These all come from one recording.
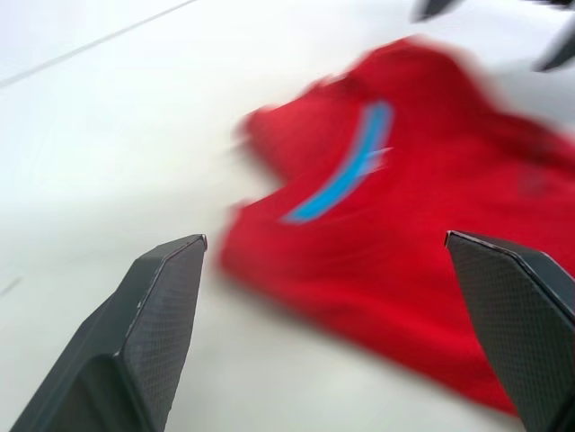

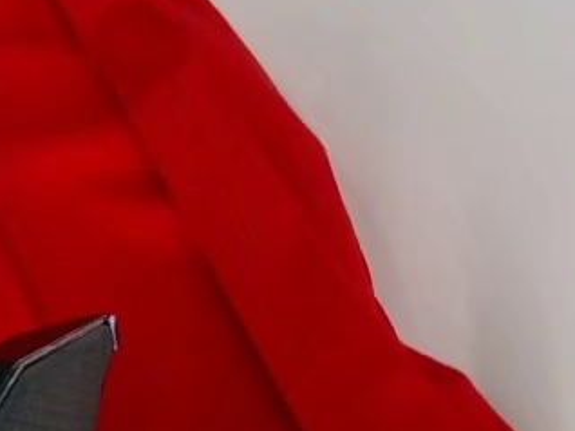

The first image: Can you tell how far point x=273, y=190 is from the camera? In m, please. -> 0.176 meters.
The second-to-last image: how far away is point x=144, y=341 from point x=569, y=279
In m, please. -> 0.079 meters.
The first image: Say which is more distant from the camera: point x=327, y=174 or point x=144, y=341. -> Point x=327, y=174.
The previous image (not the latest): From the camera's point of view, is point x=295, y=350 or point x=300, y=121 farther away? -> Point x=300, y=121.
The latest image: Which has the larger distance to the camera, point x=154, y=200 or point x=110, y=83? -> Point x=110, y=83.
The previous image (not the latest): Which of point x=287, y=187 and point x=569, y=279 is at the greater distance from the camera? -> Point x=287, y=187.
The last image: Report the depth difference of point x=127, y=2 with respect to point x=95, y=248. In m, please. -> 0.042 meters.
